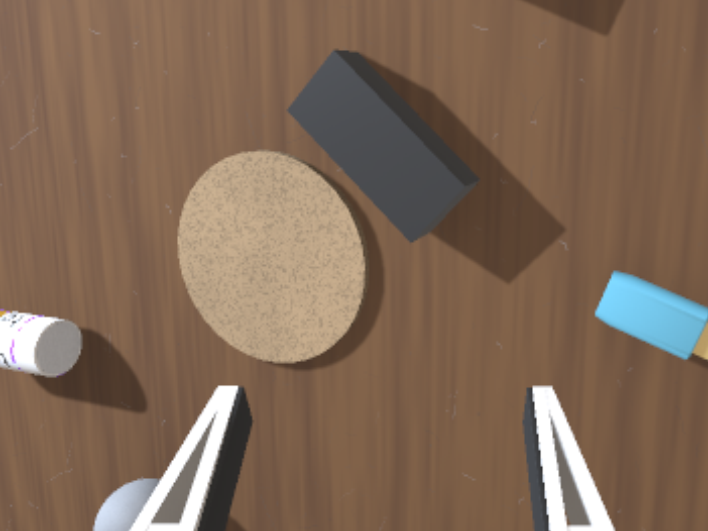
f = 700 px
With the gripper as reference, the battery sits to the left.
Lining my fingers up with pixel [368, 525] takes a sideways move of 21 millimeters left.
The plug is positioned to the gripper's right.
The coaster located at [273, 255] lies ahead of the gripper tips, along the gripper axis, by 130 millimeters.
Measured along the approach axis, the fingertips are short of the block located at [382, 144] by 123 millimeters.
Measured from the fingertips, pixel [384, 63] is 153 millimeters away.
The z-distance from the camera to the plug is 228 millimeters.
